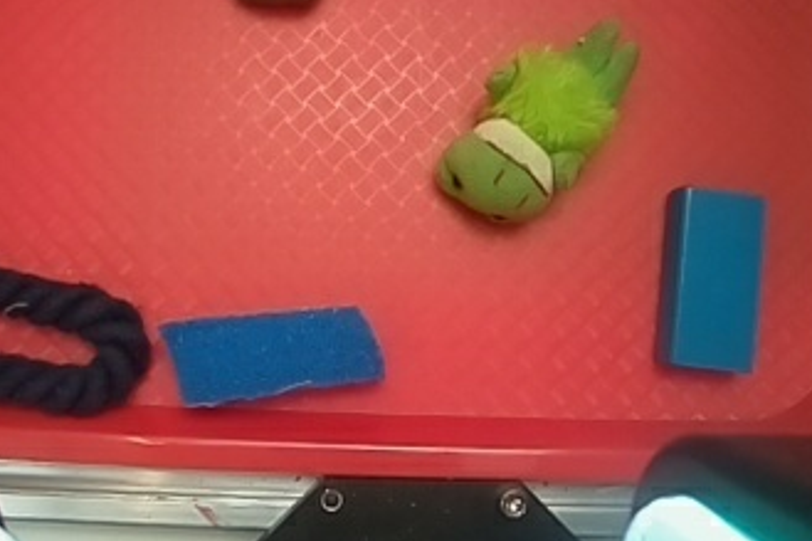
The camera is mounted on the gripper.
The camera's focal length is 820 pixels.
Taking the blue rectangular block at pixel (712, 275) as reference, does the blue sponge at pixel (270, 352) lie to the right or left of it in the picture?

left

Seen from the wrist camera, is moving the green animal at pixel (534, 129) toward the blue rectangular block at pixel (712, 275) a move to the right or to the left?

right

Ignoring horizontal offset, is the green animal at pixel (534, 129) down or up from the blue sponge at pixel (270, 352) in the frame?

up

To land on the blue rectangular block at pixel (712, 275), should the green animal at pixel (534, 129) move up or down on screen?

down

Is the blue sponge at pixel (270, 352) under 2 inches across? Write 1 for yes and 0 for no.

1

